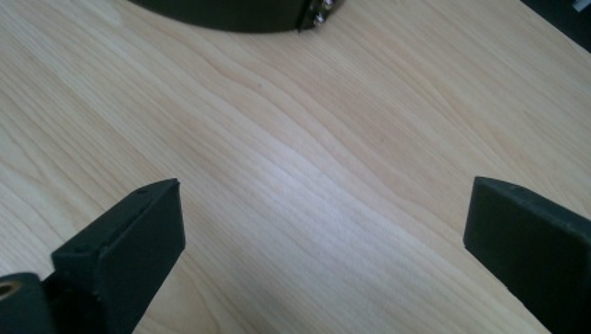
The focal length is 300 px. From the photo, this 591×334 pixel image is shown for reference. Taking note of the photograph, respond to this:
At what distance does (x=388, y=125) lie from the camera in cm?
21.3

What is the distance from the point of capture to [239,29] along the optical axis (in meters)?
0.203

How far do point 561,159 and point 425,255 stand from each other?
0.599 feet

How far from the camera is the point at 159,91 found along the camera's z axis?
0.557 feet

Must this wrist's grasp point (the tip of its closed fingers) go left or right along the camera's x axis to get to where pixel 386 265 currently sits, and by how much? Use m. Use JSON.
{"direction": "right", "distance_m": 0.042}

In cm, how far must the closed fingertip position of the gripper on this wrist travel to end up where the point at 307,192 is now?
6.0

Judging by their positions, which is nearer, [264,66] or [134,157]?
[134,157]

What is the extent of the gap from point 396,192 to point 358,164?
0.030m

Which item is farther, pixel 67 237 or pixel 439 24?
pixel 439 24

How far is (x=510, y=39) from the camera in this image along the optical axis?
32.3 centimetres

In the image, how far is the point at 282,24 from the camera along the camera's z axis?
0.690ft

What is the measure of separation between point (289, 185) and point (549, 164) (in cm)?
23.2

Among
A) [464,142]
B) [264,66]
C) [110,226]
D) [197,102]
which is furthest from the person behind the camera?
[464,142]

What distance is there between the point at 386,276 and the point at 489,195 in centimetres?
10.2

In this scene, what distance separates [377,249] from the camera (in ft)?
0.559

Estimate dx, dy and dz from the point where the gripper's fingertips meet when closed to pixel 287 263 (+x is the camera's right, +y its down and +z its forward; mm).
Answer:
(-12, 42, 40)

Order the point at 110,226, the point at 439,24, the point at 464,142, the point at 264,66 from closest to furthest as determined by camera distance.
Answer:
the point at 110,226
the point at 264,66
the point at 464,142
the point at 439,24

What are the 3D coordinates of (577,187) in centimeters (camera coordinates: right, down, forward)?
(23.6, 1.7, 25.1)

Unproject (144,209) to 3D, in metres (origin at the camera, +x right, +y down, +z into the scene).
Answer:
(-0.035, 0.010, 0.070)

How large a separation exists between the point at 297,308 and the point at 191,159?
9.2 cm

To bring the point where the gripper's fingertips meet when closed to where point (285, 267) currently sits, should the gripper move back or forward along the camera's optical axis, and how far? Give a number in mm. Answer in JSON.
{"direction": "forward", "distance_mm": 38}

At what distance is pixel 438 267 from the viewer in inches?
6.99

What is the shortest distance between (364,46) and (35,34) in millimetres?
212

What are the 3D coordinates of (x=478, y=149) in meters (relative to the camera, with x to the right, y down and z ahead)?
(0.142, -0.013, 0.233)

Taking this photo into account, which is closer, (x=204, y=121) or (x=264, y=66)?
(x=204, y=121)

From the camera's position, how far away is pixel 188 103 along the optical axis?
0.565ft

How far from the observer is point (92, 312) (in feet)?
0.187
